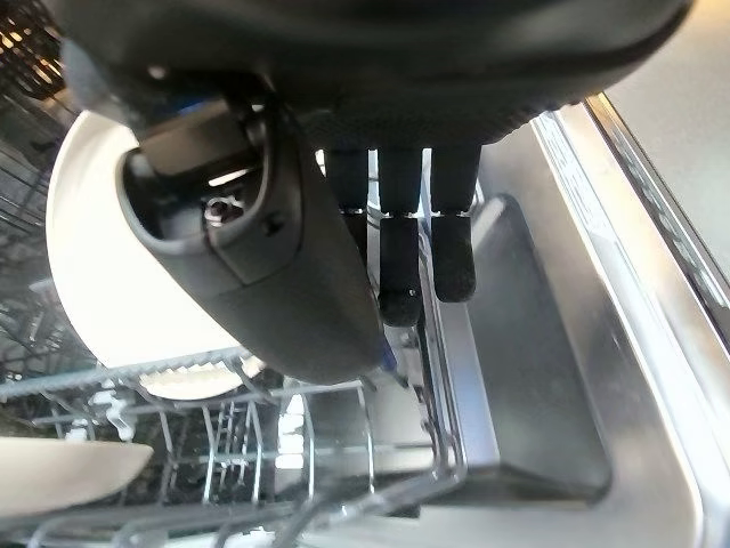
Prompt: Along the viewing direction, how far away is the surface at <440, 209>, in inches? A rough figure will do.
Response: 5 inches.

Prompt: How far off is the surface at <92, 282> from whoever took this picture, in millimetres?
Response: 254 millimetres.

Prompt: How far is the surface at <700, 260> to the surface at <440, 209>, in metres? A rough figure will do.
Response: 0.12 metres.

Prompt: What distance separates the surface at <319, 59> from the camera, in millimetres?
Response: 46 millimetres.

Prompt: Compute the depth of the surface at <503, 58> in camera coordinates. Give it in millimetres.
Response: 47 millimetres.

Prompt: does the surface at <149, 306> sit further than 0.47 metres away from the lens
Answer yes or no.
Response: No.

